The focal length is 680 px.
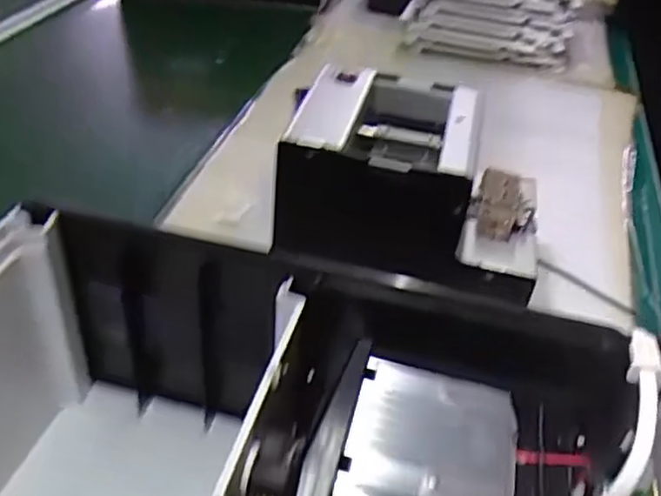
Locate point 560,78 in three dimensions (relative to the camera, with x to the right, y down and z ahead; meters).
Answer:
(0.298, -0.219, 0.876)

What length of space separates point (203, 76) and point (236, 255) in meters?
0.624

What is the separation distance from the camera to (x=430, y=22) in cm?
88.0

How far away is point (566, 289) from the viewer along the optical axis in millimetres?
554

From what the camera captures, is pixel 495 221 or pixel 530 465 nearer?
pixel 530 465

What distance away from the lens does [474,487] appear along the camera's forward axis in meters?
0.275

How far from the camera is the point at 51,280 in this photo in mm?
358

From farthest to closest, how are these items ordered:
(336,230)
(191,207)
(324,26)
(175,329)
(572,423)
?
1. (324,26)
2. (191,207)
3. (336,230)
4. (175,329)
5. (572,423)

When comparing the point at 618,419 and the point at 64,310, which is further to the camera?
the point at 64,310

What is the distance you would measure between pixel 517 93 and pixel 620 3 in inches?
13.18

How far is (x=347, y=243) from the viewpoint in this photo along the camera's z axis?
1.489 feet

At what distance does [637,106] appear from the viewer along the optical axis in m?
0.826

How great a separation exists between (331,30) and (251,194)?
1.414 ft

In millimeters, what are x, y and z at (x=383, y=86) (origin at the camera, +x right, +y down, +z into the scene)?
(40, -121, 508)

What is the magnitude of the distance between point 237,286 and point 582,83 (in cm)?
68.4

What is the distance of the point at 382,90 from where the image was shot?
1.673 ft

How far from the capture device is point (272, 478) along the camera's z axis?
0.905 ft

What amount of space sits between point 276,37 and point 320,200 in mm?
682

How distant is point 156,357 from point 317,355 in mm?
105

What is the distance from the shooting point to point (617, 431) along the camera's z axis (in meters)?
0.341

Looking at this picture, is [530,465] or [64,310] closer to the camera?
[530,465]

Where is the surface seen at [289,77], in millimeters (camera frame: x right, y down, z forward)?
(-50, -209, 825)

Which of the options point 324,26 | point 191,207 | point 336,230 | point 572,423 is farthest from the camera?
point 324,26
